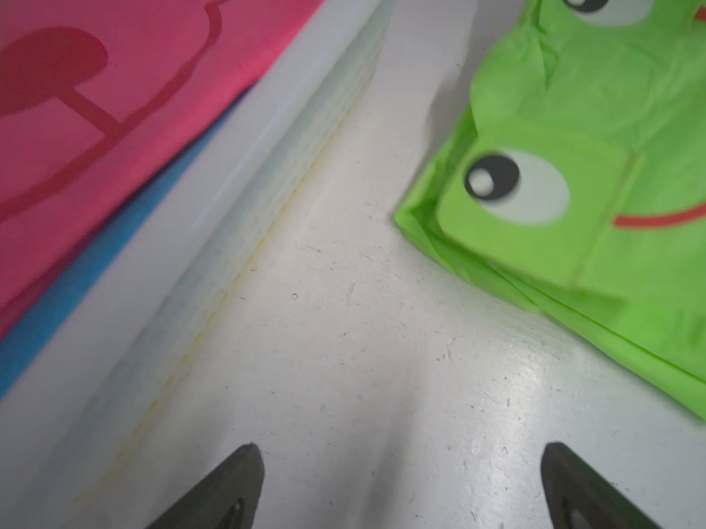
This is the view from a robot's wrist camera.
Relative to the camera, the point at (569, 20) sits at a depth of 18.1 centimetres.
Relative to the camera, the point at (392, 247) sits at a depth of 18.1 centimetres.
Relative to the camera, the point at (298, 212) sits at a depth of 18.7 centimetres.
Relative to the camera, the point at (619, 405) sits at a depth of 15.6 centimetres.
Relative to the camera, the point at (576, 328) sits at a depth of 15.6 centimetres.
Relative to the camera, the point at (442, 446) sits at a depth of 15.1 centimetres.
